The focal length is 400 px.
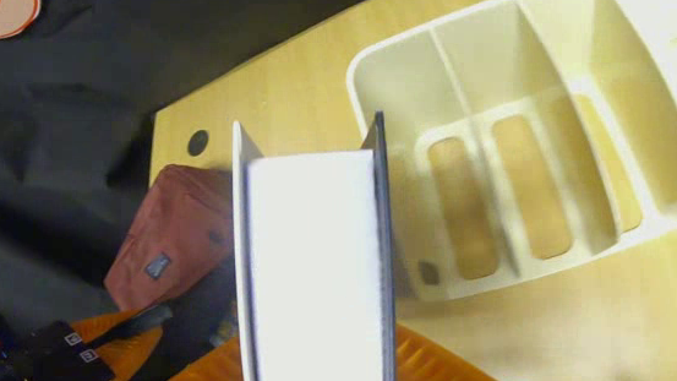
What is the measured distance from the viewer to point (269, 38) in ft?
1.95

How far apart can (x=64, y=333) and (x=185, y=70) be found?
0.54 meters

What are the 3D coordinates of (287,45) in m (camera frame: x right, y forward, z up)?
(-0.086, 0.631, 0.280)

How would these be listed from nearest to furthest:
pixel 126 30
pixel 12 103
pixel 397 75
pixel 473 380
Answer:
pixel 473 380, pixel 397 75, pixel 126 30, pixel 12 103

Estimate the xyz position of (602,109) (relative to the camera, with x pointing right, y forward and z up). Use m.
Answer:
(0.295, 0.356, 0.093)

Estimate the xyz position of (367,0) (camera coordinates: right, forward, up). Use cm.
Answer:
(5.3, 57.0, 34.6)

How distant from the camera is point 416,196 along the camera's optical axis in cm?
43.3

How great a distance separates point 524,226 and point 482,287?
0.272ft

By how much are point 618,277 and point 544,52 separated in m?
0.26

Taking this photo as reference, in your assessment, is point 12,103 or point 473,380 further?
point 12,103

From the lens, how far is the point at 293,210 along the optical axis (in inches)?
4.17

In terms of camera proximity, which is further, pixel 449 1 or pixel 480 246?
pixel 449 1

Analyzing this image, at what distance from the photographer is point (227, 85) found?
679 millimetres

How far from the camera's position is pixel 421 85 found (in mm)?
363

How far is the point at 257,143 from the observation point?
605 mm

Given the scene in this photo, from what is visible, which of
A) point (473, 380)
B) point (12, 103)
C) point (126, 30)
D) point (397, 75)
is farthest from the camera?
point (12, 103)

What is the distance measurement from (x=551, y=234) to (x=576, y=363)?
0.518ft

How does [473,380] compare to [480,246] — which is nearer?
[473,380]

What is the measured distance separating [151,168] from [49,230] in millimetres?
306

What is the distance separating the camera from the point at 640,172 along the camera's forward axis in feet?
1.05

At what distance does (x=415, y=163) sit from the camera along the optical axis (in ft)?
1.44

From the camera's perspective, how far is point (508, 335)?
1.164ft
